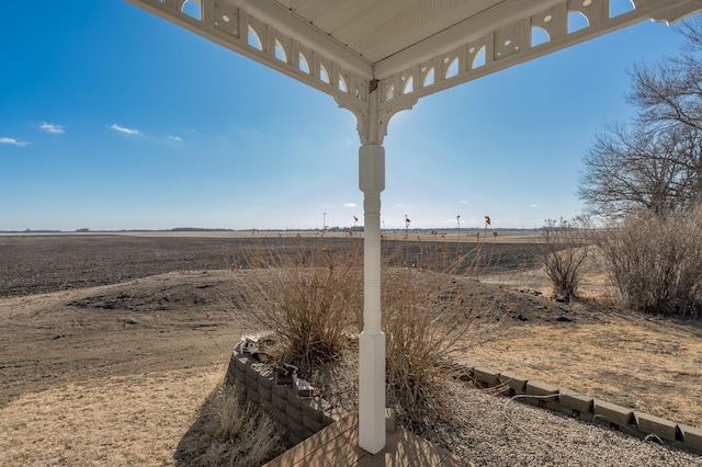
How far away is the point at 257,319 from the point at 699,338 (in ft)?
20.9

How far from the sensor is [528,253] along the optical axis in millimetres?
17375

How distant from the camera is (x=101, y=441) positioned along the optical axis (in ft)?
9.06

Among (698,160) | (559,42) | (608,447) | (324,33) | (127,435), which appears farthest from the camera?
(698,160)

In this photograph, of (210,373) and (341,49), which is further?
(210,373)

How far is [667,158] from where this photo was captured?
11297 mm

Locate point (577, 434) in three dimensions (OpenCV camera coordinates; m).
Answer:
(1.70, 1.51, 2.37)

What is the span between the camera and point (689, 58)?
9961mm

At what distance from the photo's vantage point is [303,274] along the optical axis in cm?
364

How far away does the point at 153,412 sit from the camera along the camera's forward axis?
3.19m

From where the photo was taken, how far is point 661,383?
3254 mm

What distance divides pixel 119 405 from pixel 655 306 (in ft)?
28.3

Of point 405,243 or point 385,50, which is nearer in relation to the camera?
point 385,50

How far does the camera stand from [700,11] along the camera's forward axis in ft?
4.14

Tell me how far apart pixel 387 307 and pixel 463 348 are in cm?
85

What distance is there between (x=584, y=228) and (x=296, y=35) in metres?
7.90

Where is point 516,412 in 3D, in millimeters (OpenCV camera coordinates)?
(1395, 1516, 2668)

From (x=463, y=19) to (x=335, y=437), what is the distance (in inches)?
107

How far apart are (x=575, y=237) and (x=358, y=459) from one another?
7.55 meters

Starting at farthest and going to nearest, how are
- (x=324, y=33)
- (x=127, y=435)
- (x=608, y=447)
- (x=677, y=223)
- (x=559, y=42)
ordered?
1. (x=677, y=223)
2. (x=127, y=435)
3. (x=608, y=447)
4. (x=324, y=33)
5. (x=559, y=42)

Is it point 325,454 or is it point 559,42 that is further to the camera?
point 325,454

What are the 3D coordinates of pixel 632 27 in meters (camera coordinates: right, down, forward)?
(1.30, -0.95, 1.46)

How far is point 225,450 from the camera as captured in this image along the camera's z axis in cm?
262
